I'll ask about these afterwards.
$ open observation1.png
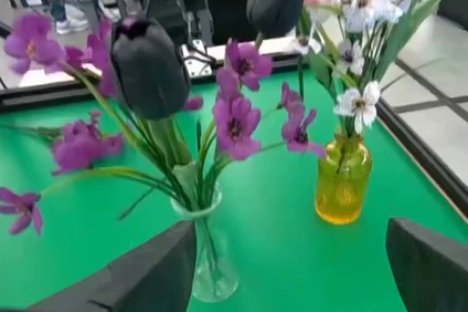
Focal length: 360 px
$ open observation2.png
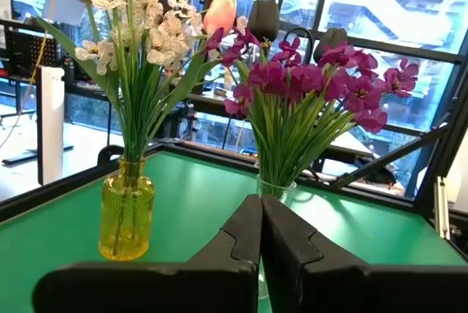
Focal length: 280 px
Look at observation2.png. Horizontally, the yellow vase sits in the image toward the left.
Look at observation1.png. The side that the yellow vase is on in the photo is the right.
